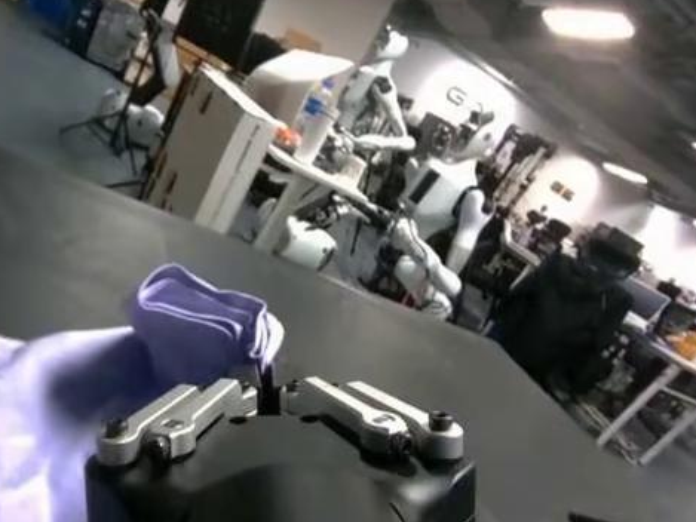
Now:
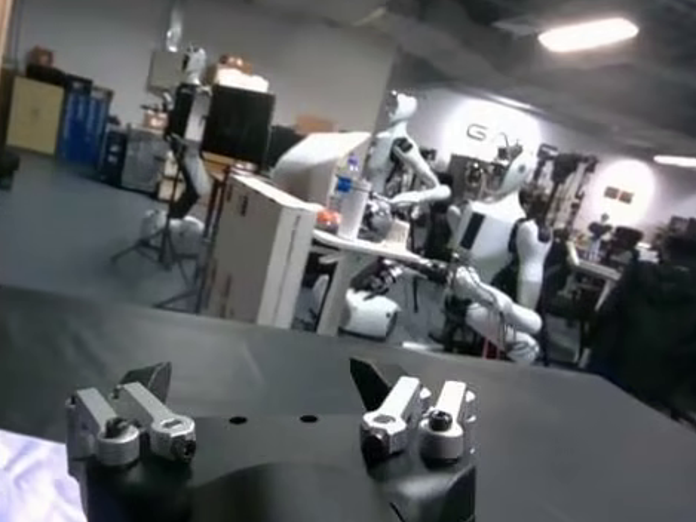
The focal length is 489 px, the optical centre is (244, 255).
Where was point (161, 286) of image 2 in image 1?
[106, 169]
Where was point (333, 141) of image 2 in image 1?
[315, 62]
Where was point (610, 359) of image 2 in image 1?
[510, 333]
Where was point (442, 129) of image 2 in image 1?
[425, 84]
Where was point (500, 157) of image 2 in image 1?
[471, 121]
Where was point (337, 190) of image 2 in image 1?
[304, 111]
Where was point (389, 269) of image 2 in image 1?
[337, 205]
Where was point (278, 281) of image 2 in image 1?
[223, 188]
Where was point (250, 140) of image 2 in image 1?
[228, 35]
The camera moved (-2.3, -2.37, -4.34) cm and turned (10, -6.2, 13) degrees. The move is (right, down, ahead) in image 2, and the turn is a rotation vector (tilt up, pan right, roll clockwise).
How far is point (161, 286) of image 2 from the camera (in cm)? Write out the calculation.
Match in image 1: (106, 169)
Lens distortion: small
Corrected for the turn = (106, 169) rotated by (-10, 6.2, -13) degrees = (157, 282)
Shift in x = 157 − 161 = -4 px, too small to triangulate
Depth by eye ≈ 316.9 cm
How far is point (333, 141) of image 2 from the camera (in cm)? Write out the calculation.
Match in image 1: (315, 62)
Lens distortion: small
Corrected for the turn = (315, 62) rotated by (-10, 6.2, -13) degrees = (330, 136)
Shift in y = 136 − 141 = -5 px, too small to triangulate
Depth by eye ≈ 279.5 cm
